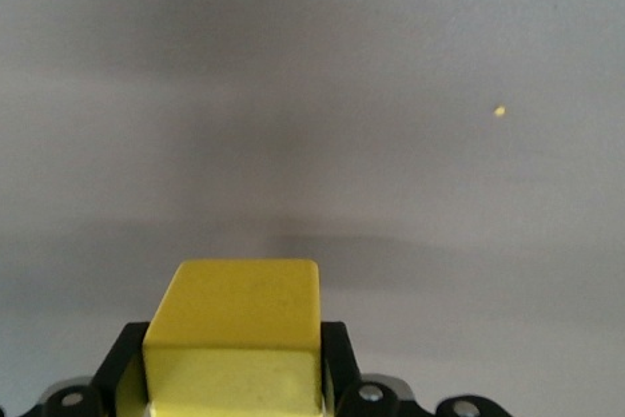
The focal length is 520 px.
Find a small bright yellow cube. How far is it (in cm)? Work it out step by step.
Location: (234, 364)
Edges: (144, 368), (319, 368)
Size in pixels = 319 - 144 = 175 px
Real size: about 4.6 cm
Depth = focal length * real size / size in pixels = 520 * 4.6 / 175 = 13.7 cm
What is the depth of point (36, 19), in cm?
19.5
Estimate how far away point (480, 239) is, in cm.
20.2
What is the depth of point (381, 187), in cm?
20.0
